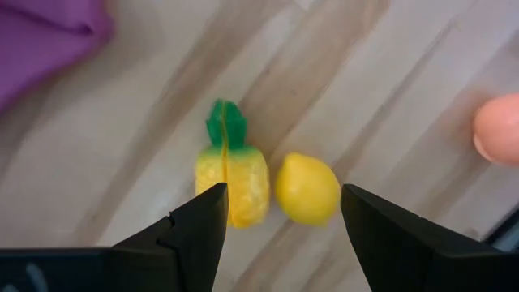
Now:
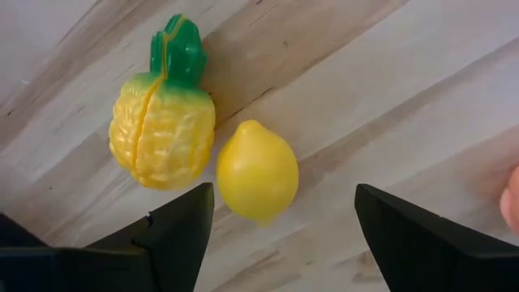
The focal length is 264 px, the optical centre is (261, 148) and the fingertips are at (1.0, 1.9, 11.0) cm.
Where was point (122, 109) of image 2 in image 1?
[205, 178]
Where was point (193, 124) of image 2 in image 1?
[258, 171]
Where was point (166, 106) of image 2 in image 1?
[240, 165]
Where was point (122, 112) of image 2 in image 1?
[205, 180]
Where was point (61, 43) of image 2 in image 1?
[128, 149]
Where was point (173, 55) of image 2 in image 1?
[231, 128]
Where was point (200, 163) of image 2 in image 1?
[268, 196]
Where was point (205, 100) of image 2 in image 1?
[257, 151]
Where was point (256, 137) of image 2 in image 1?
[300, 164]
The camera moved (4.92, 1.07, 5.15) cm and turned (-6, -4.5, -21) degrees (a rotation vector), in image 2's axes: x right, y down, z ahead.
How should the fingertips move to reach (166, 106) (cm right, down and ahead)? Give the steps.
Match in image 1: (240, 165)
Lens distortion: small
Corrected for the turn = (240, 165) rotated by (6, 4.5, 21) degrees = (261, 133)
Parallax in x = 261 - 166 = 95 px
Pixels from centre = 261 - 261 = 0 px
Depth = (focal length * move right - pixels from centre * move ahead) / parallax = (264 * 4.92 - 0 * 5.15) / 95 = (1298.88 - 0) / 95 = 1298.88 / 95 = 13.7 cm
Right of the camera = (x - centre x) * depth / focal length = (166 - 261) * 13.7 / 264 = -4.9 cm
Down from the camera = (y - centre y) * depth / focal length = (106 - 148) * 13.7 / 264 = -2.2 cm
From the fingertips = (right, down, depth) - fingertips = (-4.9, -2.2, 13.7) - (1.0, 1.9, 11.0) = (-5.9, -4.1, 2.7) cm
Between the fingers? no
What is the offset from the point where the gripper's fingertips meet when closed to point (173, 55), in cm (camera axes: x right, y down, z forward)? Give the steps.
Match in image 1: (231, 128)
Lens distortion: small
Corrected for the turn = (231, 128) rotated by (6, 4.5, 21) degrees = (265, 95)
Parallax in x = 265 - 173 = 92 px
Pixels from centre = 265 - 261 = 4 px
Depth = (focal length * move right - pixels from centre * move ahead) / parallax = (264 * 4.92 - 4 * 5.15) / 92 = (1298.88 - 20.6) / 92 = 1278.28 / 92 = 13.9 cm
Right of the camera = (x - centre x) * depth / focal length = (173 - 261) * 13.9 / 264 = -4.6 cm
Down from the camera = (y - centre y) * depth / focal length = (55 - 148) * 13.9 / 264 = -4.9 cm
From the fingertips = (right, down, depth) - fingertips = (-4.6, -4.9, 13.9) - (1.0, 1.9, 11.0) = (-5.6, -6.8, 2.9) cm
Between the fingers? no
